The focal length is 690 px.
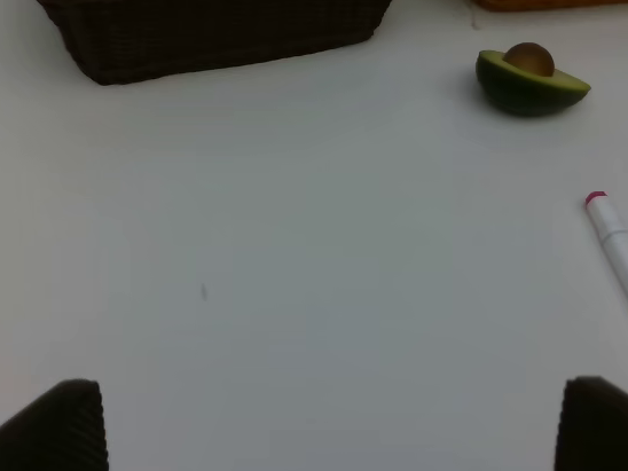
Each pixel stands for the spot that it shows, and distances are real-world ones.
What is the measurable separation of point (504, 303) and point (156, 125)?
280mm

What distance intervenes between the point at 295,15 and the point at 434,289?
0.763 feet

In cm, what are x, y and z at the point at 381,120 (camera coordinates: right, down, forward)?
(5.2, -9.0, 54.3)

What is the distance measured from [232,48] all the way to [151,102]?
0.243ft

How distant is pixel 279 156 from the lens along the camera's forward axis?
20.14 inches

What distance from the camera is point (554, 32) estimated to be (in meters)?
0.63

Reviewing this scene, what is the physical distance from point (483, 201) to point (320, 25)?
18.7 centimetres

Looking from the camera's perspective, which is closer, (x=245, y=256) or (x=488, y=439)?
(x=488, y=439)

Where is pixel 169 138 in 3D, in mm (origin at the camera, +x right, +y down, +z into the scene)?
(-107, -72, 513)

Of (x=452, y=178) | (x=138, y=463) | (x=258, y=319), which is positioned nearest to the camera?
(x=138, y=463)

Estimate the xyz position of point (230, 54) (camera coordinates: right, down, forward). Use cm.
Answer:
(-6.5, -14.1, 54.3)

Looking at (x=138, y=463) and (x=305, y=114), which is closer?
(x=138, y=463)

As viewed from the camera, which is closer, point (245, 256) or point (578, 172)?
point (245, 256)

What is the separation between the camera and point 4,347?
404 mm

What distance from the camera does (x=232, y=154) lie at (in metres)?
0.51

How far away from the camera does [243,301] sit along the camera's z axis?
43.6 centimetres

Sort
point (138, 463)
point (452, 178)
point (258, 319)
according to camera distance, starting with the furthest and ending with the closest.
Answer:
point (452, 178), point (258, 319), point (138, 463)

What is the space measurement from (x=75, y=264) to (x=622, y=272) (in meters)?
0.36

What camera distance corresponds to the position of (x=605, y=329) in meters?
0.45

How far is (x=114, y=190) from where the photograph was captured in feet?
1.57

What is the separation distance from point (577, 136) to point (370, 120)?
6.46 inches

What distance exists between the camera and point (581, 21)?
64.1 centimetres

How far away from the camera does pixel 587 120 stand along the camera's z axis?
1.855 ft
